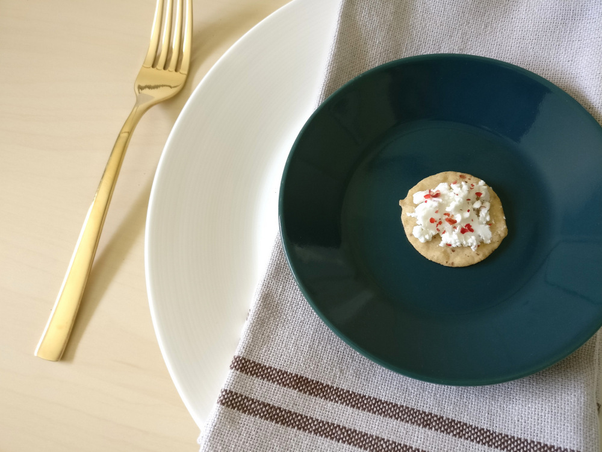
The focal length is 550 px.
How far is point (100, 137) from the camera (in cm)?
29.2
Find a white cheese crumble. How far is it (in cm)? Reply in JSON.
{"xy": [453, 214], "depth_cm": 23.8}
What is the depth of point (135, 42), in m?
0.30
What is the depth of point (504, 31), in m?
0.25
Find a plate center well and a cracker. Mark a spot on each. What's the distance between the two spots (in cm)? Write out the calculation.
Plate center well: pixel (389, 237), depth ≈ 24.2 cm
Cracker: pixel (434, 243), depth ≈ 23.9 cm
Offset across the image ≈ 1.9 cm
Depth offset = 24.2 − 23.9 = 0.3 cm
Distance = √(offset across the image² + depth offset²) = √(1.9² + 0.3²) = 1.9 cm
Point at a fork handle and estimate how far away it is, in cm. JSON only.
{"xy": [85, 250], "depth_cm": 26.4}
